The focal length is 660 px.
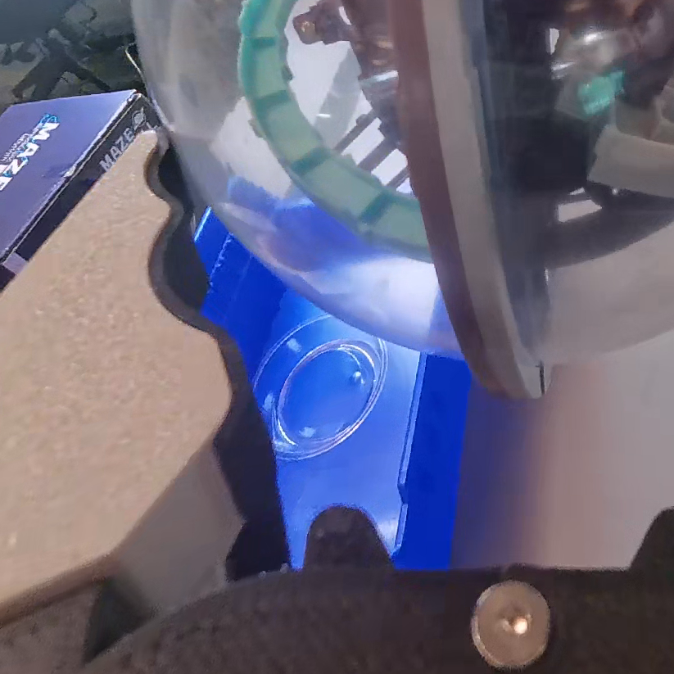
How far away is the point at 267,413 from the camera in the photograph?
0.557m

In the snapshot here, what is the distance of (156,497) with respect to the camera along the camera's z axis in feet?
0.244

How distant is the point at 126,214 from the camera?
0.110 meters

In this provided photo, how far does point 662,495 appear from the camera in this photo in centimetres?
38.4

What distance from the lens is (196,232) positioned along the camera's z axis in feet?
1.820

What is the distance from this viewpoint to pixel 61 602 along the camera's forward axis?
2.76 inches

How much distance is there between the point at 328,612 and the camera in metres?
0.059

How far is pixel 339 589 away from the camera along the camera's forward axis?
2.39 inches

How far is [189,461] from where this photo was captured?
0.076 meters
